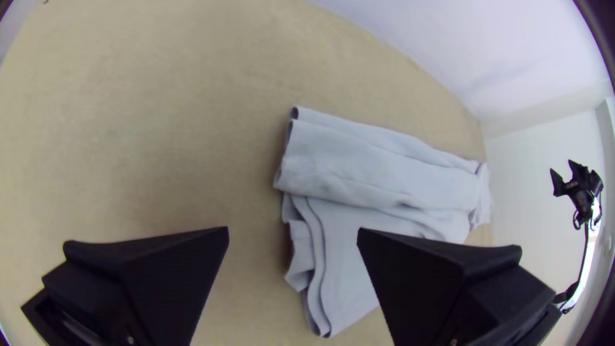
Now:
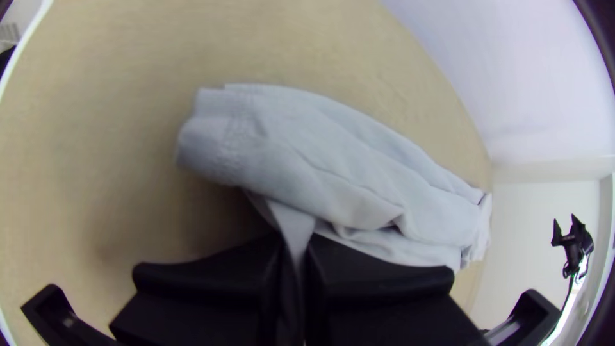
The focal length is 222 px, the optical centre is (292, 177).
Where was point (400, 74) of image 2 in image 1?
[296, 54]
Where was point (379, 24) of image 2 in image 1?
[264, 6]
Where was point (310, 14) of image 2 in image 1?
[155, 39]
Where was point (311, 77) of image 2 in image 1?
[150, 111]
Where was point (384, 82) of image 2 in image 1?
[264, 73]
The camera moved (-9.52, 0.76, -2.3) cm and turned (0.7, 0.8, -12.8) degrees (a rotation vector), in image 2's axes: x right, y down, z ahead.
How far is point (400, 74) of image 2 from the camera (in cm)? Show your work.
Same point in image 1: (296, 54)
Lens distortion: too large to triangulate
Depth ≈ 21.0 cm
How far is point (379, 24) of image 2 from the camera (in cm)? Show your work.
Same point in image 1: (264, 6)
Lens distortion: too large to triangulate
Depth ≈ 20.0 cm
